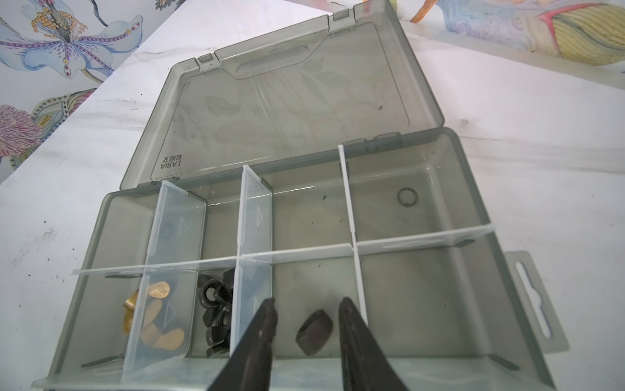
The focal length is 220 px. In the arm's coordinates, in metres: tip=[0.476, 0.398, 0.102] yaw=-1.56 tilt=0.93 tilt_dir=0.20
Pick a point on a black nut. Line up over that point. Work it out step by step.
Black nut: pixel (315, 330)
Spot straight below the gripper: (327, 302)
Offset right in the picture ≈ -0.009 m
Offset up in the picture ≈ -0.017 m
Picture right, in the arm's axes = (cos(yaw), sin(yaw)) = (cos(-1.56), sin(-1.56)) = (0.011, -1.000)
Picture up, in the arm's axes = (-sin(yaw), cos(yaw)) = (1.000, 0.011)
Move = offset right × picture right + offset up × picture up = -0.009 × (0.011, -1.000) + (-0.017) × (1.000, 0.011) = (-0.017, 0.009) m
Goal = tip + move = (0.476, 0.398) + (-0.017, 0.009) = (0.459, 0.407) m
Length of the move = √((-0.017)² + 0.009²) = 0.019 m
Lined up to begin with (within 0.02 m)? 0.019 < 0.02, so yes
